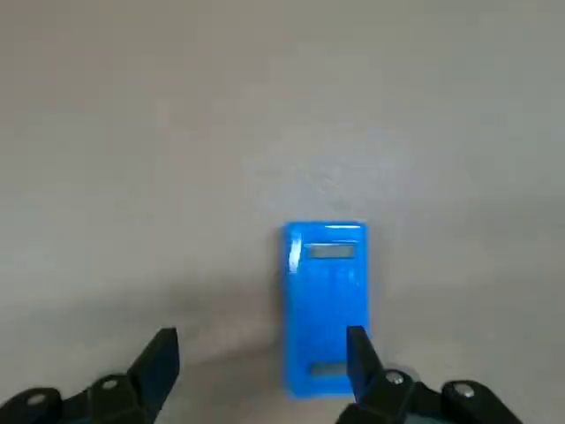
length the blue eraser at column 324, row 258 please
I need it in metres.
I'd say 0.11m.
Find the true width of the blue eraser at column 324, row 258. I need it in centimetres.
I'd put it at 5cm.
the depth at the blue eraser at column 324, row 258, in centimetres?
Around 23cm.
